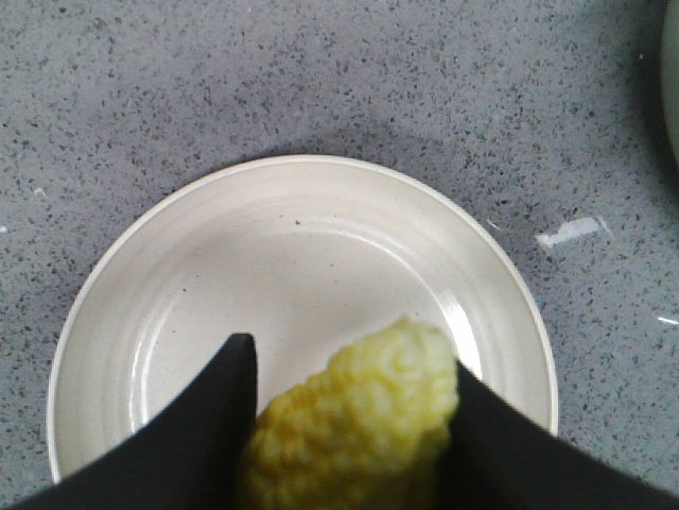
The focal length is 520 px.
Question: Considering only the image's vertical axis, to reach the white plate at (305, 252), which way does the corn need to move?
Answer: Up.

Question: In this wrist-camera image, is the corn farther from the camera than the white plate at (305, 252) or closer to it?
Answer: Closer.

